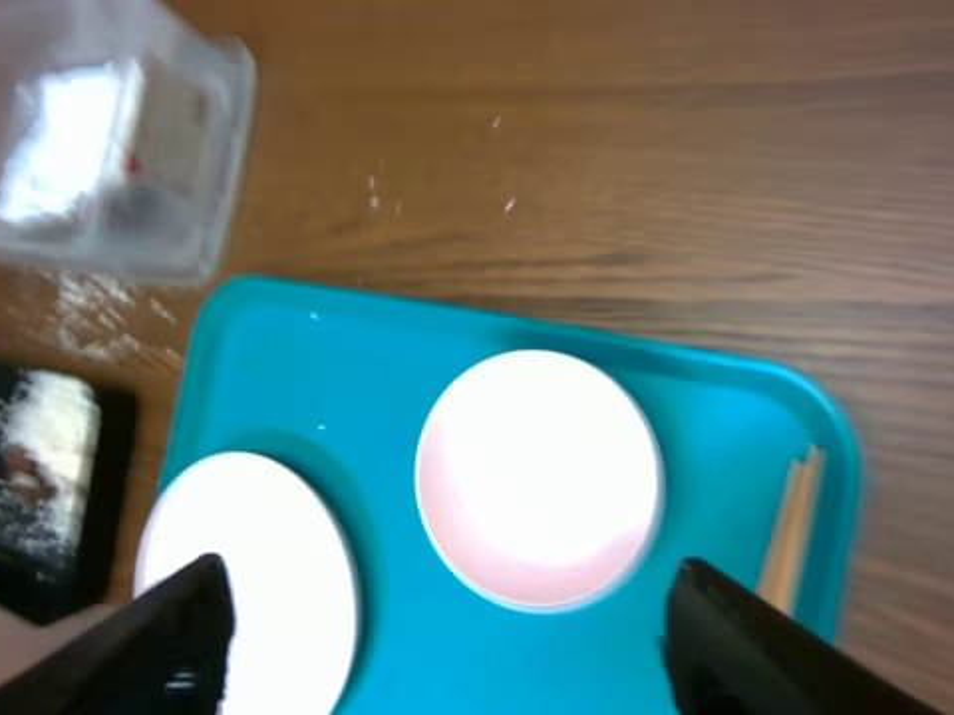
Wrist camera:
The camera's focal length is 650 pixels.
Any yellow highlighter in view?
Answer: nope
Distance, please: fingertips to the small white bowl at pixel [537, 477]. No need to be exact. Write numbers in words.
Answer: twenty-three centimetres
